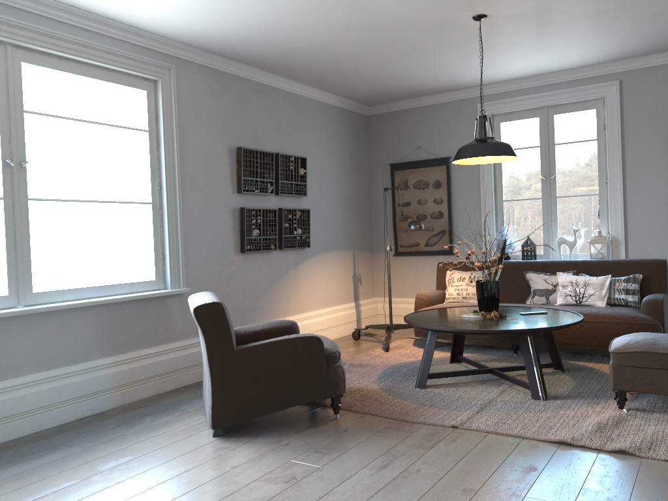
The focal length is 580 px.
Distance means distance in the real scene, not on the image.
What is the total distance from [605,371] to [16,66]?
15.3 ft

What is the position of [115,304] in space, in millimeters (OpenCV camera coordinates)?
(-1569, 417, 4147)

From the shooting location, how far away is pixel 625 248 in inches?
226

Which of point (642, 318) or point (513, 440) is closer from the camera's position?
point (513, 440)

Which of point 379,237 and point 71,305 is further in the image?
point 379,237

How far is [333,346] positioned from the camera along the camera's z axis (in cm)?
366

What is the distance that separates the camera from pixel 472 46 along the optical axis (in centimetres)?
502

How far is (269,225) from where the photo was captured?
5528 millimetres

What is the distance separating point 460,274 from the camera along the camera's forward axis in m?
5.89

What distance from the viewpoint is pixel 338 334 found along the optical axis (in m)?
6.52

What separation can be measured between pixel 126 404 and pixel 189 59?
2778 millimetres

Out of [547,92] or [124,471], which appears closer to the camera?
[124,471]

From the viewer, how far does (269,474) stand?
9.17ft

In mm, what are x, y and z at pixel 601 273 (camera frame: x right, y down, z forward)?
(2446, 246, 5297)

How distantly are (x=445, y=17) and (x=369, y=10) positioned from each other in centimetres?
62

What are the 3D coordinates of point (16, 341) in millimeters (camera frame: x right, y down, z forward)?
(-1951, 583, 3556)

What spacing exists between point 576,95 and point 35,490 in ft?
18.7

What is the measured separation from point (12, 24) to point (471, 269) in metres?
4.47

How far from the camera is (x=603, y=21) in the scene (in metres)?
4.54

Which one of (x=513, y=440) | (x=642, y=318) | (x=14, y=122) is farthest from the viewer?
(x=642, y=318)

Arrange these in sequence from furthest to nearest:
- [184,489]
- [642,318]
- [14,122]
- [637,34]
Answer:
[637,34] > [642,318] > [14,122] > [184,489]

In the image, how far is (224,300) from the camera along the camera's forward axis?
5.07 meters

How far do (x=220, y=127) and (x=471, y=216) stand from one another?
3.06 m
